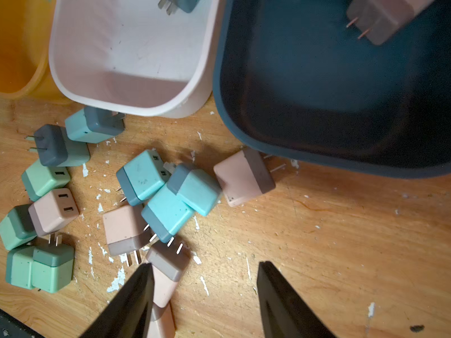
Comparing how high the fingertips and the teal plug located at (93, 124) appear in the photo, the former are lower.
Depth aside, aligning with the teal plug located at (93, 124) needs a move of 119 millimeters to the left and 34 millimeters up.
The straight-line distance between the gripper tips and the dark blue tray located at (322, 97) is 173 millimeters.
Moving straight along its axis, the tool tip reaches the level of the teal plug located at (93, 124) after 132 millimeters.
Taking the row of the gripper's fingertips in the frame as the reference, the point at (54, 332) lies below it.
